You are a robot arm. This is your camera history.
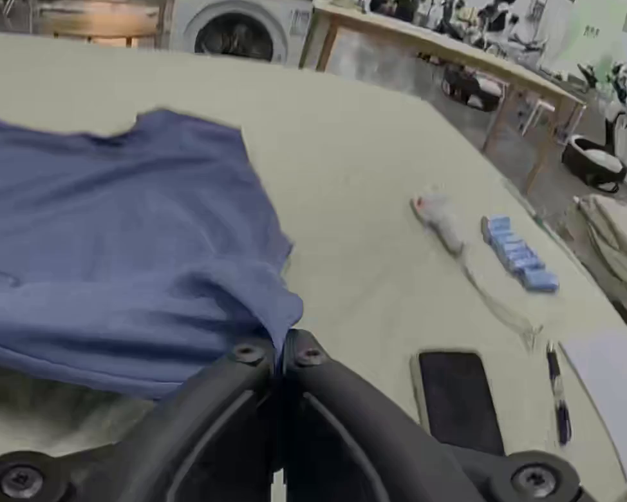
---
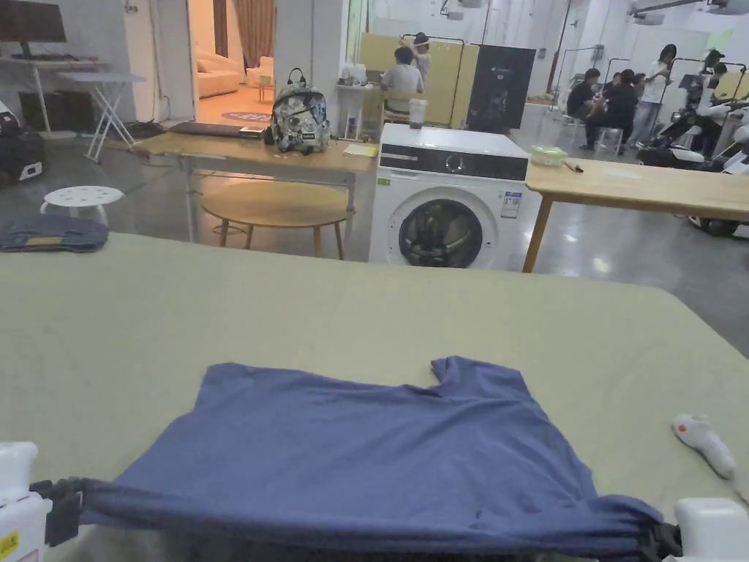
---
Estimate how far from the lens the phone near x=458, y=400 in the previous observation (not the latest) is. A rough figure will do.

Approximately 31 centimetres

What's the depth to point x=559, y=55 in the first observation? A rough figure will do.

Approximately 385 centimetres

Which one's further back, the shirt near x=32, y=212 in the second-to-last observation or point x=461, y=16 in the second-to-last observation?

Point x=461, y=16 in the second-to-last observation

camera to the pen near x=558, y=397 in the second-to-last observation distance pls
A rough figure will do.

Approximately 33 centimetres

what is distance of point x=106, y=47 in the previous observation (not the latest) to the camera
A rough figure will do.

Approximately 80 centimetres

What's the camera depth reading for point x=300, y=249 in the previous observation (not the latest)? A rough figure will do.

Approximately 42 centimetres

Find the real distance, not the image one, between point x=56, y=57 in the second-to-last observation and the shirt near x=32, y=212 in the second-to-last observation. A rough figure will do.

Approximately 64 centimetres

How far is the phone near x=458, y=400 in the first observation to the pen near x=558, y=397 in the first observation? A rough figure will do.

Approximately 14 centimetres

